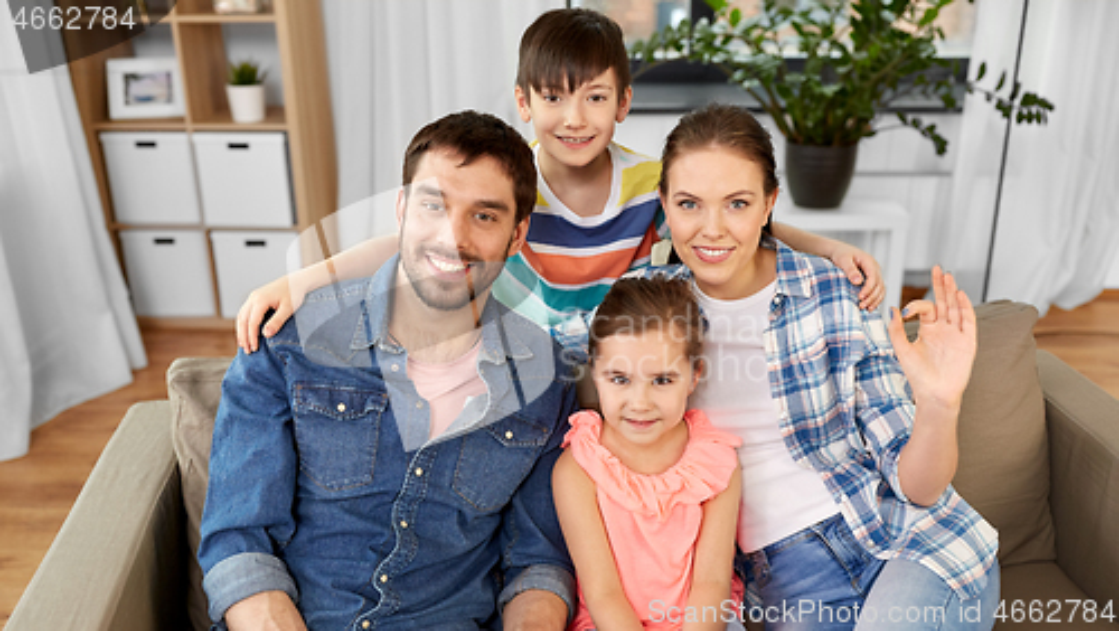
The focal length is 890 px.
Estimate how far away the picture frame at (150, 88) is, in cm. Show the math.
Edges: (107, 88), (182, 88)
Physical span ≈ 25.3 cm
Apparent span = 182 − 107 = 75 px
Distance = focal length × physical span / apparent span = 890 × 25.3 / 75 = 300.2 cm
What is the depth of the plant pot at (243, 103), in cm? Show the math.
Edges: (228, 102), (265, 102)
Physical span ≈ 12.2 cm
Apparent span = 265 − 228 = 37 px
Distance = focal length × physical span / apparent span = 890 × 12.2 / 37 = 293.5 cm
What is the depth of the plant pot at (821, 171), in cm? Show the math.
Edges: (785, 169), (854, 169)
Physical span ≈ 21.2 cm
Apparent span = 854 − 785 = 69 px
Distance = focal length × physical span / apparent span = 890 × 21.2 / 69 = 273.4 cm
